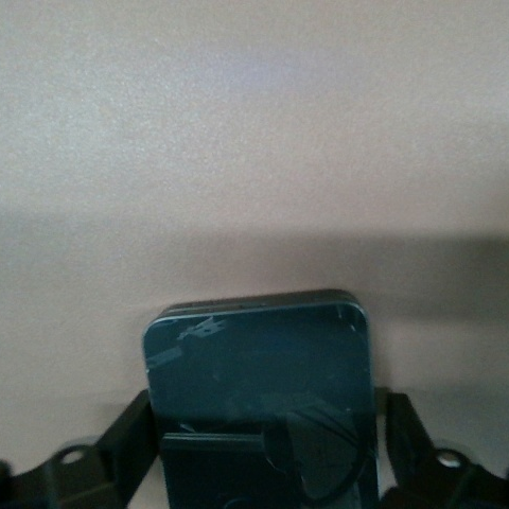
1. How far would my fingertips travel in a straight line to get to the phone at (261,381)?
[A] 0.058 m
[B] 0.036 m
B
